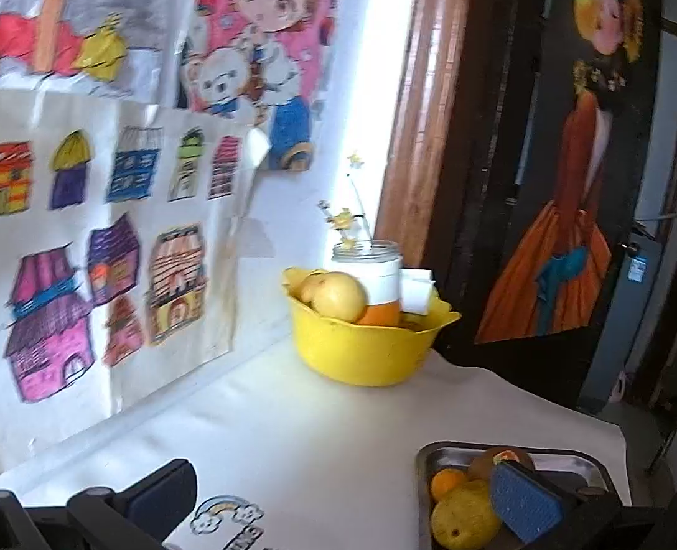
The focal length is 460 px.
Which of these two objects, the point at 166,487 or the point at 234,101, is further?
the point at 234,101

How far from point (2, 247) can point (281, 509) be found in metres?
0.29

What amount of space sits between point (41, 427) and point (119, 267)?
14.1 centimetres

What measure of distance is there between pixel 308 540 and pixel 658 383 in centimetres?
243.5

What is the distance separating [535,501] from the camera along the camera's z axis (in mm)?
100

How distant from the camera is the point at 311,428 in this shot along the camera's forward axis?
0.45m

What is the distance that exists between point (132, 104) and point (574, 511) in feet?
1.17

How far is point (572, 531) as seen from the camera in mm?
67

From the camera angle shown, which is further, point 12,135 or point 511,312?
point 511,312

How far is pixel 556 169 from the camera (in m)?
0.94

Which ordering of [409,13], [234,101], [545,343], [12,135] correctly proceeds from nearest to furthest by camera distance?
[12,135]
[234,101]
[409,13]
[545,343]

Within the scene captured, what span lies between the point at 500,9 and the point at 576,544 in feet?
2.87

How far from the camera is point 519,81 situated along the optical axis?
0.79m

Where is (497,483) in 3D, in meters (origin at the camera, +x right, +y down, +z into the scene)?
(0.048, 0.061, 0.121)

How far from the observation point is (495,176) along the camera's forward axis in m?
0.83

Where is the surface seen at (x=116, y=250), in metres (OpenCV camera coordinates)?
(-0.173, -0.024, 0.333)

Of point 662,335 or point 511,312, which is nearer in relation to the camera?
point 511,312

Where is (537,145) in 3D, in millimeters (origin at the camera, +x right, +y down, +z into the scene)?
(406, -280, 870)

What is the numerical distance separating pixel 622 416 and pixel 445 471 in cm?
203.8

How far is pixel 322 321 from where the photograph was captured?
49.0 cm

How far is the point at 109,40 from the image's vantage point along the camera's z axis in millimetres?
274

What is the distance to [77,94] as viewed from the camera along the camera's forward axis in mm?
258

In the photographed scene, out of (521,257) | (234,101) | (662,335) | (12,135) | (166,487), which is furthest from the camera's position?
(662,335)
